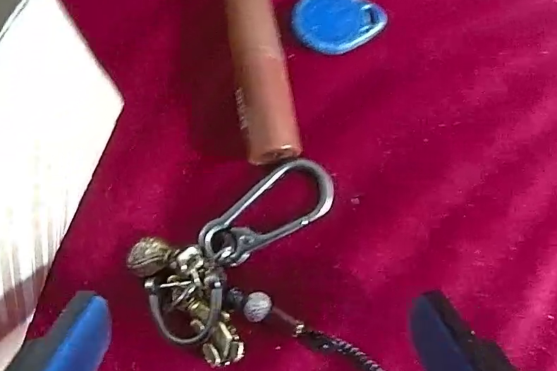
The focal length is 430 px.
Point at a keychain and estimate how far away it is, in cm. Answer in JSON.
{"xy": [186, 281], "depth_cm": 12.4}
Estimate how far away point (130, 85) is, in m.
0.149
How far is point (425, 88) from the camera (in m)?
0.145
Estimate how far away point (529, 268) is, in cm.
12.7
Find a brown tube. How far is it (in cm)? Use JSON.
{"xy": [264, 99], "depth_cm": 13.2}
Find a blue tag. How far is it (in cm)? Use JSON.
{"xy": [331, 23], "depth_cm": 14.8}
